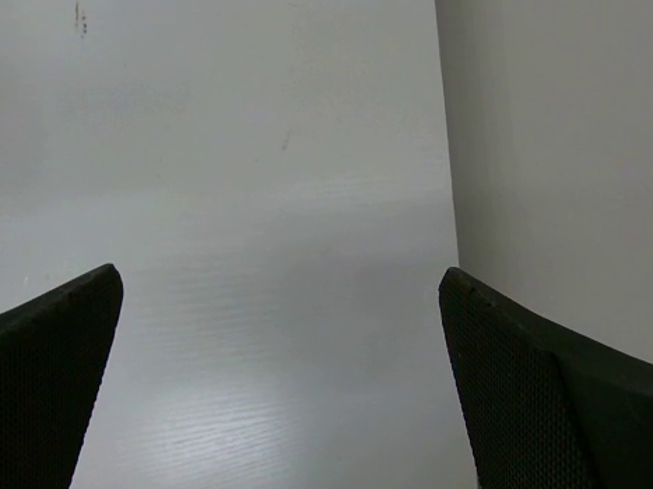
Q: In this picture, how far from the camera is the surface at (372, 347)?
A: about 0.358m
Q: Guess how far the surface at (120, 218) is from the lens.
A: about 0.292m
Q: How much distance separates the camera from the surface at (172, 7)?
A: about 0.300m
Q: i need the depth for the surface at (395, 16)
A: about 0.361m
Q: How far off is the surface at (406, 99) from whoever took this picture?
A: about 0.365m
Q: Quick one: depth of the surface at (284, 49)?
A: about 0.329m
